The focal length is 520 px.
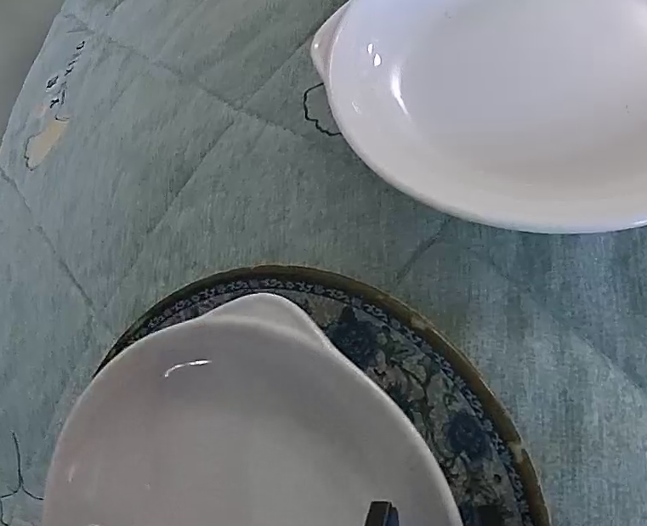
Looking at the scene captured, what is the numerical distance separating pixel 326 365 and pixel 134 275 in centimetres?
11.4

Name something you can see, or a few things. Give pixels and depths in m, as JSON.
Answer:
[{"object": "blue patterned plate", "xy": [455, 421], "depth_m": 0.119}, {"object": "white eared dish", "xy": [252, 472], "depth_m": 0.140}]

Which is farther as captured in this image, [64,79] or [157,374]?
[64,79]

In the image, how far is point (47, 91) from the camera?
32.5 cm

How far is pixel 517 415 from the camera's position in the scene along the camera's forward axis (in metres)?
0.122

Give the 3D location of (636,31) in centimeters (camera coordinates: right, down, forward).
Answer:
(9.7, -8.6, 14.2)

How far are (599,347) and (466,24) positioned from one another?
0.408 feet

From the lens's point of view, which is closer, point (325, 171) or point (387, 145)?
point (387, 145)

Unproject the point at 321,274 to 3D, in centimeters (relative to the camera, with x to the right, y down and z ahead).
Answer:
(0.0, 0.3, 14.7)

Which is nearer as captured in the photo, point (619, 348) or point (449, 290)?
point (619, 348)

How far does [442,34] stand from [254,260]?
104mm

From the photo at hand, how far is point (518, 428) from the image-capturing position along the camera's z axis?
121 millimetres

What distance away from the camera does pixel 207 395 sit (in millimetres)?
149

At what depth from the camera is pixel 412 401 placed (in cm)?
12.6

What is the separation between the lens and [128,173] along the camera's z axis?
0.761ft

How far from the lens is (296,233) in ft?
0.567

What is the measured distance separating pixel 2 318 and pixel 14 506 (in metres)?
0.103

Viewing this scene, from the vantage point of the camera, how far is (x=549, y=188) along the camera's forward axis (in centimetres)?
13.4
